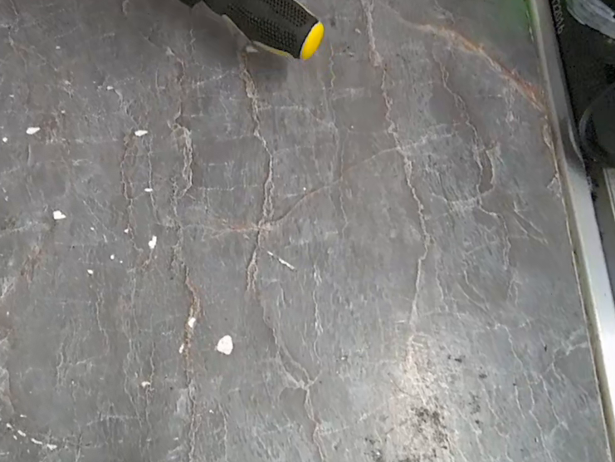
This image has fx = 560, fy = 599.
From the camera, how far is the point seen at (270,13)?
28.1 cm from the camera.
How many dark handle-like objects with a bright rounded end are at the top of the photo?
Just one.
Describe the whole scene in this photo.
A grey, stone-look surface covered in veins fills most of the view, with small white flecks and some dark specks scattered on it. A dark handle-like object with a yellow end pokes in from the top. A pale metallic-looking strip runs down the right side, with dark items beyond it.
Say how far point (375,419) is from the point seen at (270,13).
Approximately 18.1 cm.
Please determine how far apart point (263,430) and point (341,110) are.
That's roughly 15.9 cm.
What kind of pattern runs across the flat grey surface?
It has a stone-like pattern of thin, wavy pale and brownish veins.
